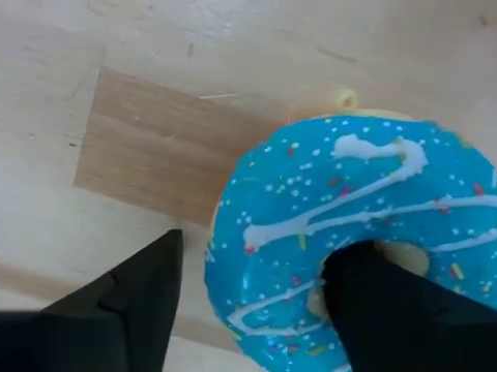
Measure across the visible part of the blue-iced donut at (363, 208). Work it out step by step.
Real span ≈ 7.6 cm
Edge pixels: (205, 287), (496, 171)
Span in the image = √((496 − 205)² + (287 − 171)²) = 313 px
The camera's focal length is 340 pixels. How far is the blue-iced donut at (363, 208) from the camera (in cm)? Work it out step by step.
Distance = focal length × real span ÷ span in the image = 340 × 7.6 ÷ 313 = 8.3 cm
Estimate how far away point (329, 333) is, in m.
0.088
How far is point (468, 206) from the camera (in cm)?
7.7
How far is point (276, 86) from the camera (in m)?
0.099
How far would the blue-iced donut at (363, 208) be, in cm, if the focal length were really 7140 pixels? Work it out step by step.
Distance = focal length × real span ÷ span in the image = 7140 × 7.6 ÷ 313 = 173.4 cm
